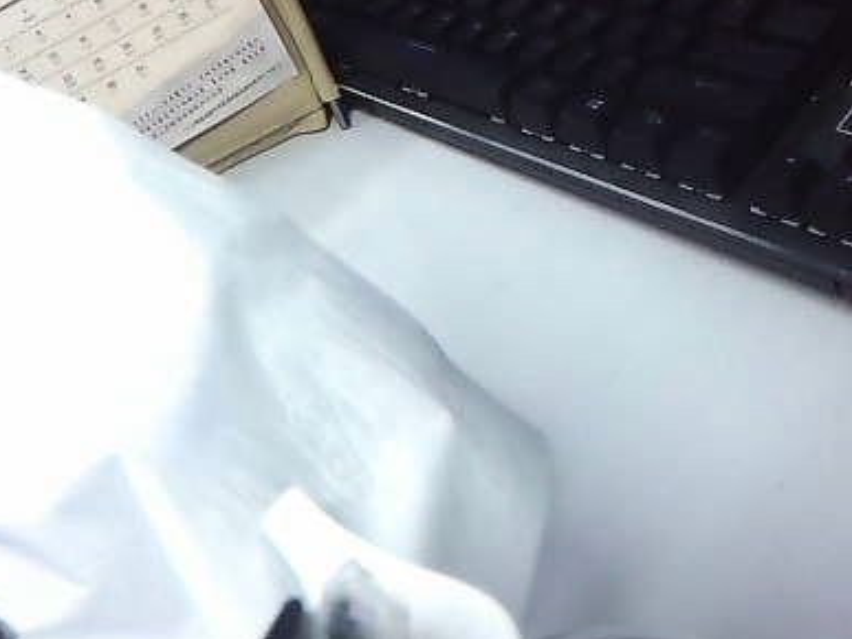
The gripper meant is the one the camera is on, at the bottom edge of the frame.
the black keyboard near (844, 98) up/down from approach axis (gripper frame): down 49 mm
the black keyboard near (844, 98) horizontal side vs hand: right
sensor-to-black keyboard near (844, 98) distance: 315 mm
